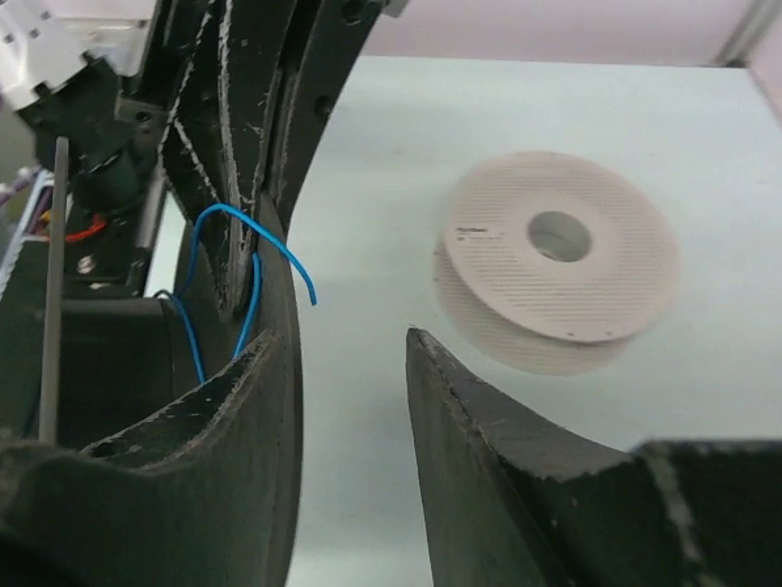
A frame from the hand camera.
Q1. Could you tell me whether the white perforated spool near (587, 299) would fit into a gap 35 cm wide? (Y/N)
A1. Y

